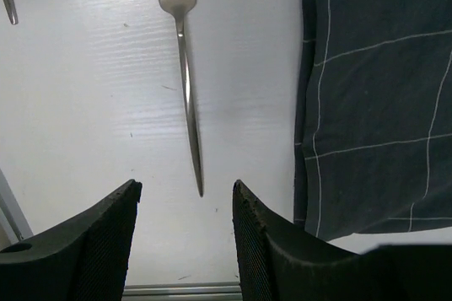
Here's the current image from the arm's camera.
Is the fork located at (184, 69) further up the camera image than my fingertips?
Yes.
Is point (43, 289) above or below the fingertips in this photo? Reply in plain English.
In the photo, point (43, 289) is below the fingertips.
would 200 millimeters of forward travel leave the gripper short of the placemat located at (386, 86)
no
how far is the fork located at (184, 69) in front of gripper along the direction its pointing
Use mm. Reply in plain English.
In the pointing direction, the distance still to close between the jaws and the fork located at (184, 69) is 127 millimeters.
